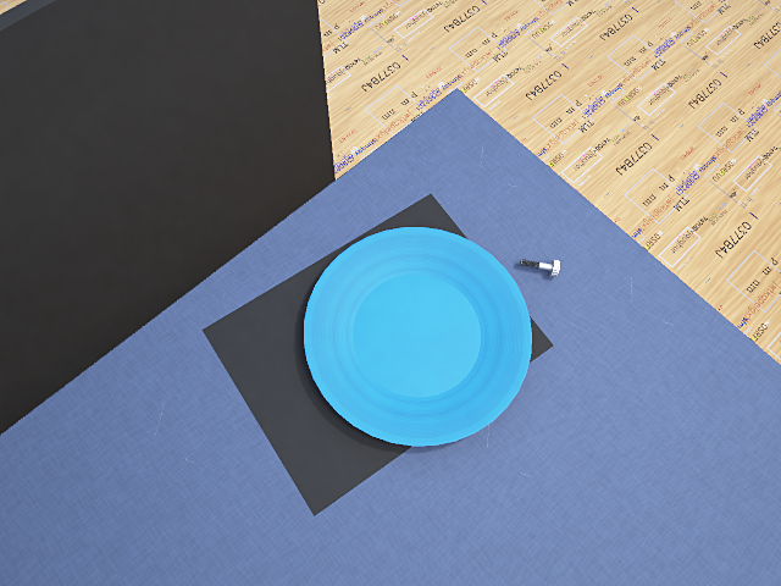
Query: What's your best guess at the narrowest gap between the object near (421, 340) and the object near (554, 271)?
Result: about 2.5 cm
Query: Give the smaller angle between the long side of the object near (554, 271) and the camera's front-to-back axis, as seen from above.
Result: about 84°
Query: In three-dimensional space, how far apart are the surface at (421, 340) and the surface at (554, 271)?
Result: about 16.9 cm
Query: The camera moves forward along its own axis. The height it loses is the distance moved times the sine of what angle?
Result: about 69°
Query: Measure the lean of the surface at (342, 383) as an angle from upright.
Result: about 71°
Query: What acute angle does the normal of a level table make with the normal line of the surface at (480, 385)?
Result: about 18°
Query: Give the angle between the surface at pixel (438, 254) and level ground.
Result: about 19°
